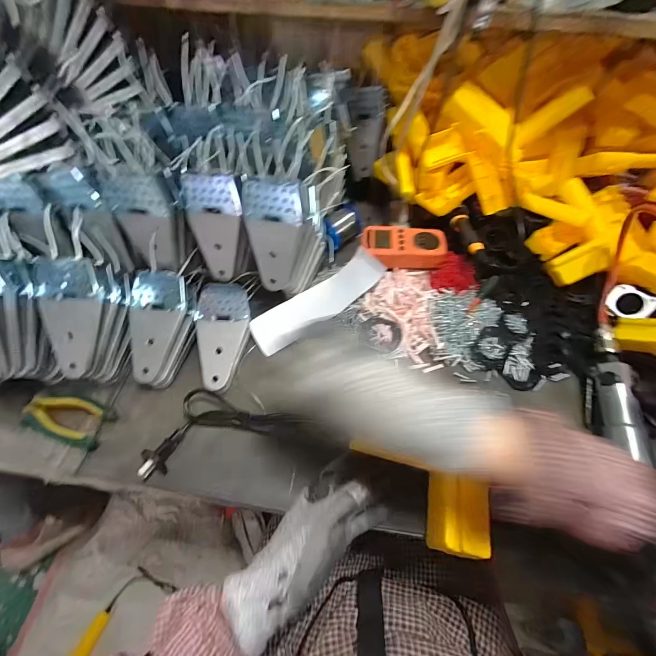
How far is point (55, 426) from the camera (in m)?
0.378
